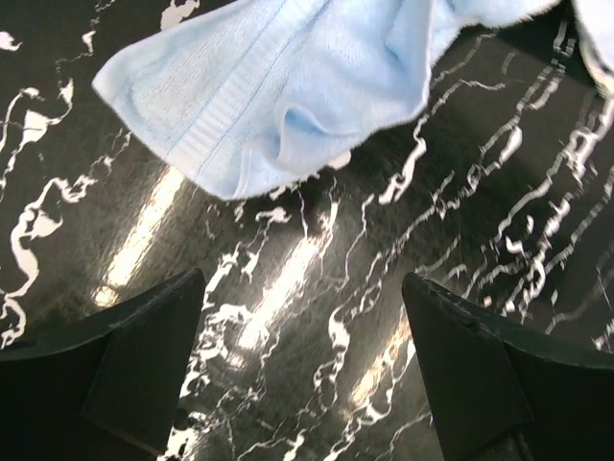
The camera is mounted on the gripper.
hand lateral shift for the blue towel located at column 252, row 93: 3.4 cm left
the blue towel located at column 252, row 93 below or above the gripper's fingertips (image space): above
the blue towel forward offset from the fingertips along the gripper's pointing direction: 13.6 cm
